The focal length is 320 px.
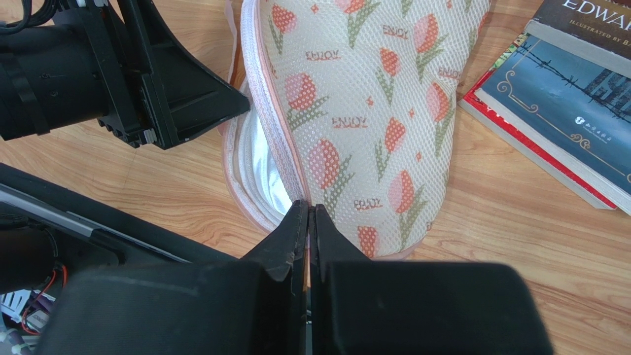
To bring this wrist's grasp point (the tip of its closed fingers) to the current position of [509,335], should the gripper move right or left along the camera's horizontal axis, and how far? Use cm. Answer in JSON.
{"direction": "right", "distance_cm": 1.9}

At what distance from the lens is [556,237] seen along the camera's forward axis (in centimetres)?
24.2

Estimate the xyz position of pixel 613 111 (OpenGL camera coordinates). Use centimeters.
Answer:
(20.1, 4.3, -20.9)

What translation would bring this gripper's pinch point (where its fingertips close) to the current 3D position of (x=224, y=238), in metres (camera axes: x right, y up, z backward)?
(-0.084, -0.043, -0.159)

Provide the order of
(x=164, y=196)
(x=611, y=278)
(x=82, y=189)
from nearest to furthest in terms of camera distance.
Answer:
(x=611, y=278) → (x=164, y=196) → (x=82, y=189)

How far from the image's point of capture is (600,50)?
0.667 ft

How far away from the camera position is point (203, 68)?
8.76 inches

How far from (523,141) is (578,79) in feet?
0.169

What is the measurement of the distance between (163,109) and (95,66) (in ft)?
0.140

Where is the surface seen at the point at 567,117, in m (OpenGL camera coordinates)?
(0.176, 0.041, -0.216)

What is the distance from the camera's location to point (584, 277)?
0.773ft

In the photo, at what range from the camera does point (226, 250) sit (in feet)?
1.008

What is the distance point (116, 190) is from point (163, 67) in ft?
0.656

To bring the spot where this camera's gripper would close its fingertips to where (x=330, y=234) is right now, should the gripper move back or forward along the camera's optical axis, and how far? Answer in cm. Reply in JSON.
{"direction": "back", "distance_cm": 4.7}

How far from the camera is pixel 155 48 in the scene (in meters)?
0.196

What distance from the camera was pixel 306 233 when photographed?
10.6 cm

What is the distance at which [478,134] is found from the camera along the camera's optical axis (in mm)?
260

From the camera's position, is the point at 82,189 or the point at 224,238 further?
the point at 82,189

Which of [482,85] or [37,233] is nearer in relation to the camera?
[482,85]

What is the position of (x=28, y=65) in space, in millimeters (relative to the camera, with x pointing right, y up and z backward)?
(-149, 59, -167)

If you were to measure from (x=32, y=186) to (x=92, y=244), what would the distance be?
0.126 m

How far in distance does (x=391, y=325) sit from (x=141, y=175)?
0.360m

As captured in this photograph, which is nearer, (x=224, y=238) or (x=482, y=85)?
(x=482, y=85)

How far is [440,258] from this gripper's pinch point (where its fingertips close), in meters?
0.162

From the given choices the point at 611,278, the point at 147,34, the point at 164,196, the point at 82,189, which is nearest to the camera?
the point at 147,34

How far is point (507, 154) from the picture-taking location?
10.01 inches

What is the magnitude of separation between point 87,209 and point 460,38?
411mm
